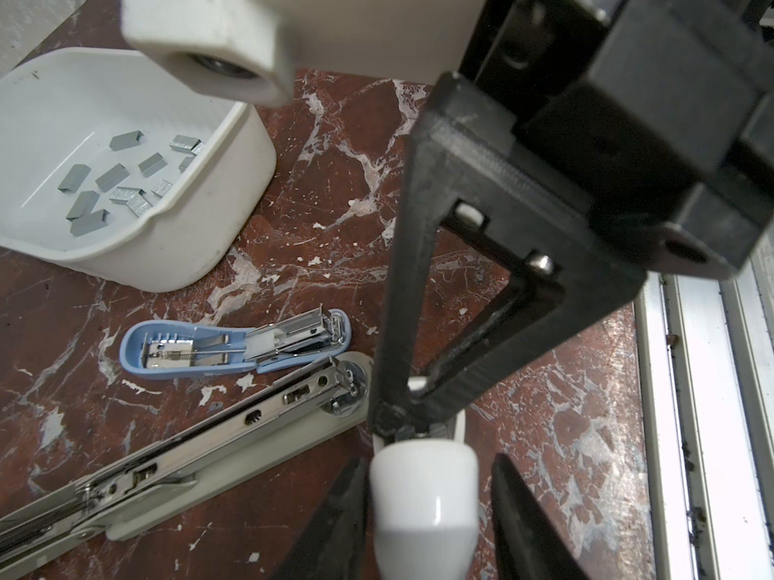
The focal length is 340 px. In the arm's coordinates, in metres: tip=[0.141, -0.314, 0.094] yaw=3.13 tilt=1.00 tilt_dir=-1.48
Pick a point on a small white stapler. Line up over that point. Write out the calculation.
Small white stapler: at (424, 492)
Spot straight below the gripper: (426, 476)
Offset right in the picture ≈ 0.000 m
Offset up in the picture ≈ -0.003 m
Picture right, in the arm's axes = (cos(yaw), sin(yaw)) = (cos(3.13), sin(3.13)) = (-1.000, 0.012)
Picture up, in the arm's axes = (-sin(yaw), cos(yaw)) = (-0.012, -1.000)
Move = offset right × picture right + offset up × picture up = 0.000 × (-1.000, 0.012) + (-0.003) × (-0.012, -1.000) = (0.000, 0.003) m
Goal = tip + move = (0.141, -0.314) + (0.000, 0.003) = (0.141, -0.311) m
Length of the move = √(0.000² + 0.003²) = 0.003 m
Lined up to begin with (within 0.02 m)? 0.003 < 0.02, so yes
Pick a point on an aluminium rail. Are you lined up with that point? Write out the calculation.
Aluminium rail: at (709, 397)
Spot straight below the gripper: (426, 476)
Offset right in the picture ≈ 0.129 m
Offset up in the picture ≈ 0.033 m
Picture right, in the arm's axes = (cos(yaw), sin(yaw)) = (cos(3.13), sin(3.13)) = (-1.000, 0.012)
Picture up, in the arm's axes = (-sin(yaw), cos(yaw)) = (-0.012, -1.000)
Move = offset right × picture right + offset up × picture up = 0.129 × (-1.000, 0.012) + 0.033 × (-0.012, -1.000) = (-0.129, -0.031) m
Goal = tip + move = (0.141, -0.314) + (-0.129, -0.031) = (0.012, -0.345) m
Length of the move = √((-0.129)² + (-0.031)²) = 0.133 m
Lined up (within 0.02 m)? 0.133 ≥ 0.02, so no
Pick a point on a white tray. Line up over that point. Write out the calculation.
White tray: at (181, 250)
Spot straight below the gripper: (426, 476)
Offset right in the picture ≈ -0.160 m
Offset up in the picture ≈ 0.119 m
Picture right, in the arm's axes = (cos(yaw), sin(yaw)) = (cos(3.13), sin(3.13)) = (-1.000, 0.012)
Picture up, in the arm's axes = (-sin(yaw), cos(yaw)) = (-0.012, -1.000)
Move = offset right × picture right + offset up × picture up = -0.160 × (-1.000, 0.012) + 0.119 × (-0.012, -1.000) = (0.159, -0.121) m
Goal = tip + move = (0.141, -0.314) + (0.159, -0.121) = (0.300, -0.435) m
Length of the move = √(0.159² + (-0.121)²) = 0.200 m
Lined up to begin with (within 0.02 m)? 0.200 ≥ 0.02, so no
